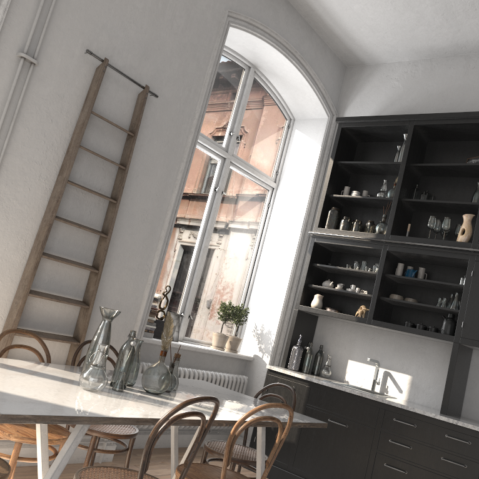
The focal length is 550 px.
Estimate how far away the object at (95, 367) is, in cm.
264.8
